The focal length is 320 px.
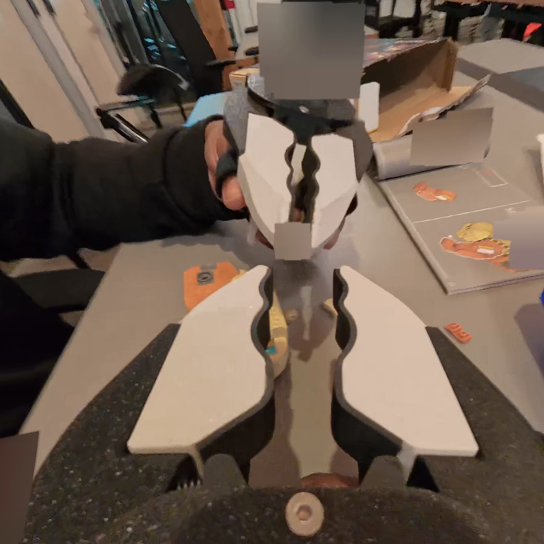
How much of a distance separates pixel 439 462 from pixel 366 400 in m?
0.018

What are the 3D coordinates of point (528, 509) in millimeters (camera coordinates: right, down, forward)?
(43, 40, 47)

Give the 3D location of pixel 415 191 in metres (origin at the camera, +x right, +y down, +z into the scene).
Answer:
(0.157, -0.086, 0.339)

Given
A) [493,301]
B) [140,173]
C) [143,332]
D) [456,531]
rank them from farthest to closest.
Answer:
[140,173]
[143,332]
[493,301]
[456,531]

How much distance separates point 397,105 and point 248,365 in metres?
0.609

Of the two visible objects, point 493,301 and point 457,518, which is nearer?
point 457,518

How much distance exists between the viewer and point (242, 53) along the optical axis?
1.887 meters

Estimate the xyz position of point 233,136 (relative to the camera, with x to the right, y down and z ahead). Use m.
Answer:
(-0.019, -0.071, 0.178)

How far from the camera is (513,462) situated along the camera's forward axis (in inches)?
2.13

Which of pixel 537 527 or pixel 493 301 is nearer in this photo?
pixel 537 527

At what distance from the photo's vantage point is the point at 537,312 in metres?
0.203

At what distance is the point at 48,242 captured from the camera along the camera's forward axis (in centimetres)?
39.5

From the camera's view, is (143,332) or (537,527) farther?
(143,332)

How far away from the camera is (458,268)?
245mm

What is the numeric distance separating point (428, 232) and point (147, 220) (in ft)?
0.959

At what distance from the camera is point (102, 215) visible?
1.235 feet

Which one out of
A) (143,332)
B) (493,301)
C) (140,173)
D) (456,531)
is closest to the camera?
(456,531)

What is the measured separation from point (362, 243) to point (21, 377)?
1.080 ft

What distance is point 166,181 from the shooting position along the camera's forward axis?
34.0 centimetres

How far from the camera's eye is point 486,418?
0.063 meters

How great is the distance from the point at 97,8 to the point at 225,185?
4638mm

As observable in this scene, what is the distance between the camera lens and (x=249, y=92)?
208mm

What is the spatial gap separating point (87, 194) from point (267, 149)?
0.276 meters
